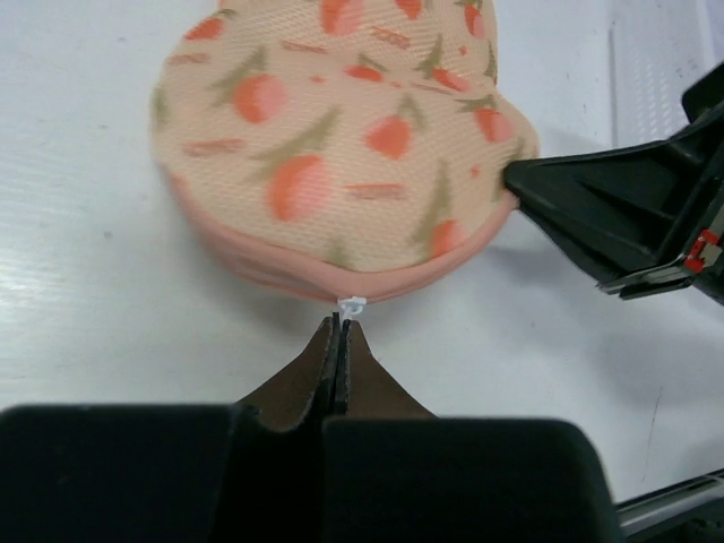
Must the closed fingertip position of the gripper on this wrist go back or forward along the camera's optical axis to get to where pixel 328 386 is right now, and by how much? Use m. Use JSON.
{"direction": "back", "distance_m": 0.061}

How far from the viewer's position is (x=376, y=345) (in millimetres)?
253

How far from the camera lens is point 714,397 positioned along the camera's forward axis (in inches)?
18.84

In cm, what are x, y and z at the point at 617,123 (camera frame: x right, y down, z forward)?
(27.8, -16.3, 47.5)

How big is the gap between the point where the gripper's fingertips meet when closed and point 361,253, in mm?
33

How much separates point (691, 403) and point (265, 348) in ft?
1.505

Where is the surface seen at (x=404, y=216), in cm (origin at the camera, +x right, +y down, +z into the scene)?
(1.8, -2.3, 18.0)

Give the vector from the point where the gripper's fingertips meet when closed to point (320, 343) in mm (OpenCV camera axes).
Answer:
(-5, 0, -33)

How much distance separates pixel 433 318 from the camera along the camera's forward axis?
0.280m

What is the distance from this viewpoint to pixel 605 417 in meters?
0.359

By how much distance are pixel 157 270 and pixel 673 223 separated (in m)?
0.235

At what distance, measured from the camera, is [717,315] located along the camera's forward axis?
53.1 centimetres

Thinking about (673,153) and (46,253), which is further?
(673,153)

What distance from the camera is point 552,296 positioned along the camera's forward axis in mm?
354

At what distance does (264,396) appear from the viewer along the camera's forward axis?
0.270ft

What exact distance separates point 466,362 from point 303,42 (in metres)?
0.209

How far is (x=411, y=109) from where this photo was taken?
0.200 metres

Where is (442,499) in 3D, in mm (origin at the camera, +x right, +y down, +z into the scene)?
(6, 15, 29)

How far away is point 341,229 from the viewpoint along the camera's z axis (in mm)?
167

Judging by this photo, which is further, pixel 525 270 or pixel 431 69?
pixel 525 270

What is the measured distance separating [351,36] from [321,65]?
3.6 centimetres

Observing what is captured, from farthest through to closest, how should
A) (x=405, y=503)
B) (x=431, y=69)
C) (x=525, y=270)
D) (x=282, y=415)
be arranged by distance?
(x=525, y=270), (x=431, y=69), (x=282, y=415), (x=405, y=503)

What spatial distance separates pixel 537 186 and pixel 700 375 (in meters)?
0.410

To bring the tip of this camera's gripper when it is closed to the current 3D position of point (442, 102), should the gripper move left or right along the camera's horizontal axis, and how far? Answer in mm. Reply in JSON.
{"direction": "right", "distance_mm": 46}

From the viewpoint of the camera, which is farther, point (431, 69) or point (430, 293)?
point (430, 293)

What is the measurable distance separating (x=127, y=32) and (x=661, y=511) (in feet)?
1.660

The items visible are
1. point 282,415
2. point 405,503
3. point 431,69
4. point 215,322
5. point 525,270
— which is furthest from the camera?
point 525,270
